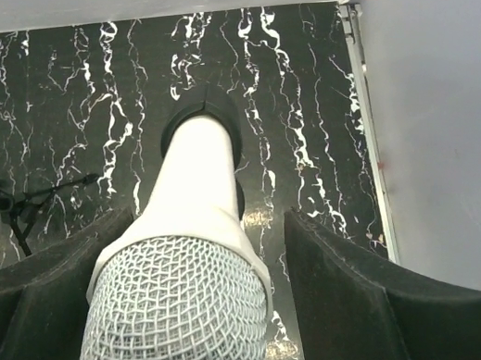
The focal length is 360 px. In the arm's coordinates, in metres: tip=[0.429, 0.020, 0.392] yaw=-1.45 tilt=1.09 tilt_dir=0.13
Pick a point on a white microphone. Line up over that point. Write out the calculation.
White microphone: pixel (181, 307)
Spot straight below the gripper: (213, 241)
Offset right in the picture ≈ -0.004 m
Offset up in the picture ≈ -0.026 m
Picture right, in the arm's axes = (cos(yaw), sin(yaw)) = (cos(-1.45), sin(-1.45)) = (0.121, -0.993)
Picture up, in the arm's axes = (-sin(yaw), cos(yaw)) = (0.993, 0.121)
Move = offset right · picture right + offset up · picture up = -0.004 · (0.121, -0.993) + (-0.026) · (0.993, 0.121) = (-0.026, 0.001) m
New position = tip + move = (0.429, 0.020) + (-0.026, 0.001) = (0.403, 0.021) m
Length of the move = √((-0.026)² + 0.001²) = 0.026 m
Lined up before moving (within 0.02 m)? 0.026 ≥ 0.02, so no
